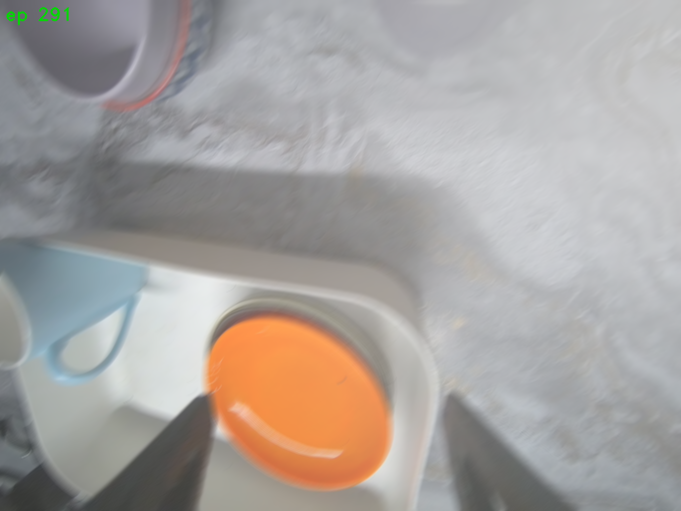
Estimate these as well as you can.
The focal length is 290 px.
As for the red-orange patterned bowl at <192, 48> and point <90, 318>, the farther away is point <90, 318>.
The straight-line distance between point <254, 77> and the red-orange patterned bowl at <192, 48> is 0.048 meters.
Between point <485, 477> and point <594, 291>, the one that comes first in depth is point <485, 477>.
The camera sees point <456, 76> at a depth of 0.179 meters.
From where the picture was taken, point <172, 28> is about 0.150 meters away.
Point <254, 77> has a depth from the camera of 0.209 meters.
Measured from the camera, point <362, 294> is 0.154 meters away.
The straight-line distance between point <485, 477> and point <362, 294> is 0.088 meters.
